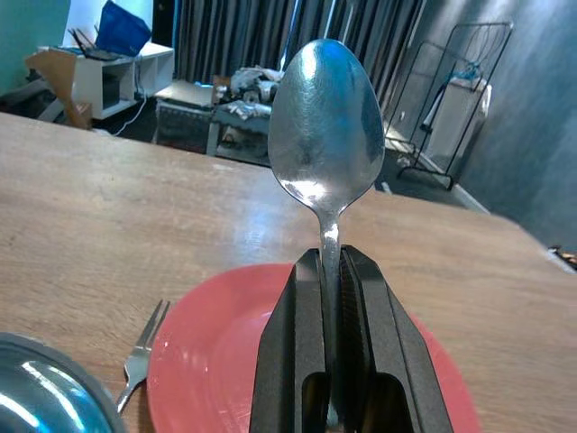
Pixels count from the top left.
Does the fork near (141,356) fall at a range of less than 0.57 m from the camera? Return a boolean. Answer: True
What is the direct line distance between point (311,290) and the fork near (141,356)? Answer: Point (311,290) and the fork near (141,356) are 194 mm apart.
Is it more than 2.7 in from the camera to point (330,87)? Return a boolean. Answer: True
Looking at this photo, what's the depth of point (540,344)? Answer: Looking through the camera, point (540,344) is about 344 mm away.
